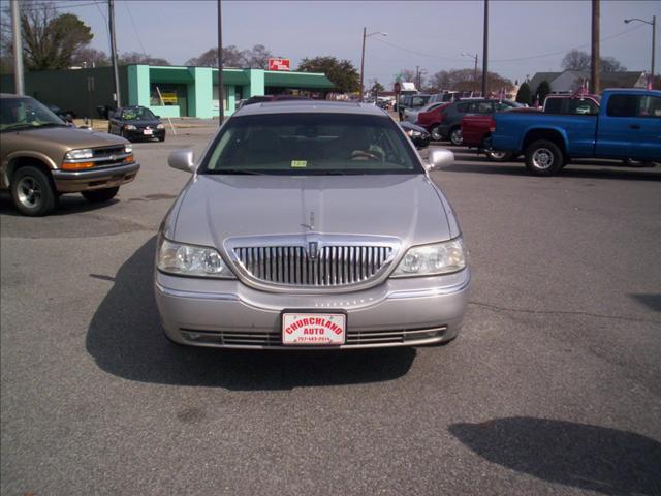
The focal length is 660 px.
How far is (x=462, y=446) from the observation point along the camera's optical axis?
3.37 m

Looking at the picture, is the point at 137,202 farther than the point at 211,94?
No

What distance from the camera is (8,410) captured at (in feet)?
12.5

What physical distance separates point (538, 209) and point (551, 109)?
6694mm

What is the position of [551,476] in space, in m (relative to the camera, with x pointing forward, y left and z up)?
(3.11, -1.04, -1.07)

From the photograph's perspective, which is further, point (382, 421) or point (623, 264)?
point (623, 264)

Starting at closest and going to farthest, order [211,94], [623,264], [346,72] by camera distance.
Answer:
[623,264] → [211,94] → [346,72]

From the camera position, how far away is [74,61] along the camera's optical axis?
71.5 meters

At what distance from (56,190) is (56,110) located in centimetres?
2163

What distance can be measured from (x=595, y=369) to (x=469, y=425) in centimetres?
125

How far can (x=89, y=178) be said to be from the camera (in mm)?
9789

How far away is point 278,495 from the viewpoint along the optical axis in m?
2.98

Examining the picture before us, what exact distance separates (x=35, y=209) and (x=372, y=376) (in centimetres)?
742

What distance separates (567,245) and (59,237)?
6.35 meters

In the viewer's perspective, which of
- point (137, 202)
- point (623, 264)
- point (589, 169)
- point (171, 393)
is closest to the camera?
point (171, 393)

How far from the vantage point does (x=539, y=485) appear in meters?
3.04

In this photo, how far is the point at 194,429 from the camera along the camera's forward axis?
3.55 m

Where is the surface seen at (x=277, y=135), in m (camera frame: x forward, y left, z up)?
(5.32, 0.43, 0.90)

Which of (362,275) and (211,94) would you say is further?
(211,94)

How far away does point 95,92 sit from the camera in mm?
51281

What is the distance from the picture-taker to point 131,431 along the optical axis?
11.6ft

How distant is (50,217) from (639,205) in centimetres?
960

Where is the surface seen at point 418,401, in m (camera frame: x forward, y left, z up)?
(3.85, -0.51, -0.89)
